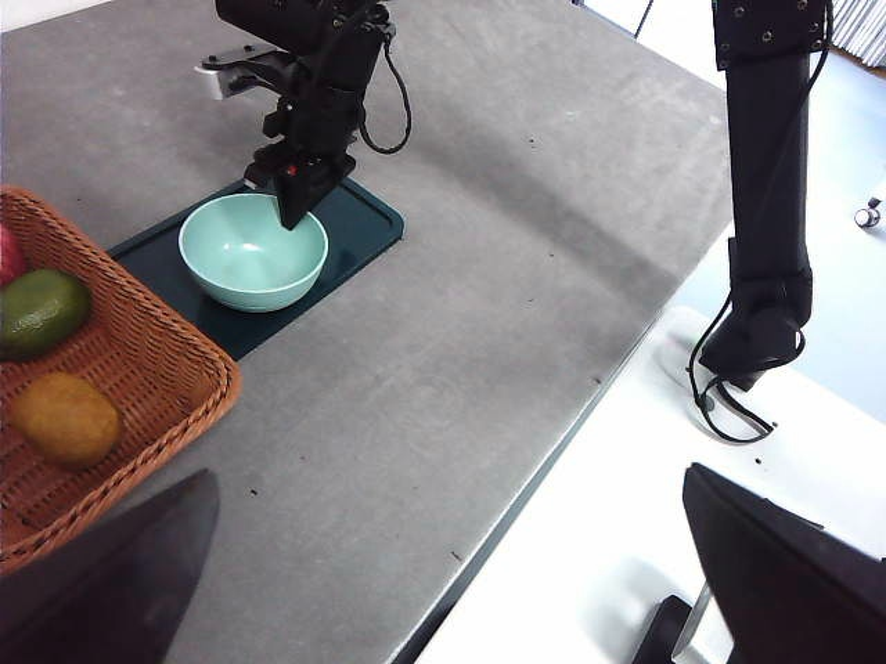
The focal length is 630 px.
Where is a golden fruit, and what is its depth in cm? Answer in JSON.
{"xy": [61, 419], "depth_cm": 42.3}
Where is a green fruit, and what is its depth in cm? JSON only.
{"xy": [42, 310], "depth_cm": 46.6}
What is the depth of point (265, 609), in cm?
43.0
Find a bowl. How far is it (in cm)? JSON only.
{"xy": [254, 251], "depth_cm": 59.9}
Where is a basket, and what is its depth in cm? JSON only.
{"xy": [168, 393], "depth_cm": 49.6}
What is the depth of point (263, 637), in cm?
42.0
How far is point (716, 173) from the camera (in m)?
0.845
